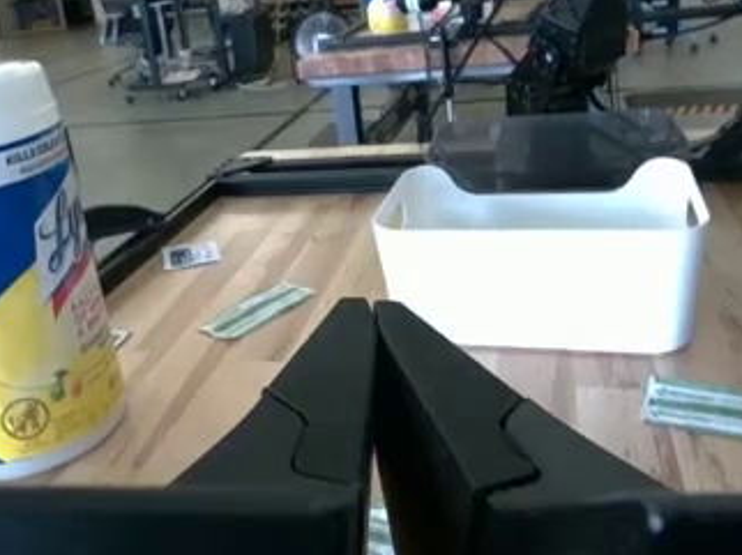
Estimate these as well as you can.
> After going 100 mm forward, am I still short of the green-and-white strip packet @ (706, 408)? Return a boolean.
True
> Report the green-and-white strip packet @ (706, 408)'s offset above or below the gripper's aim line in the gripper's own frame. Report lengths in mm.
Down 167 mm
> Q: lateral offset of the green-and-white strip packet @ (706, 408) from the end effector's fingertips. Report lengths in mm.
Right 188 mm
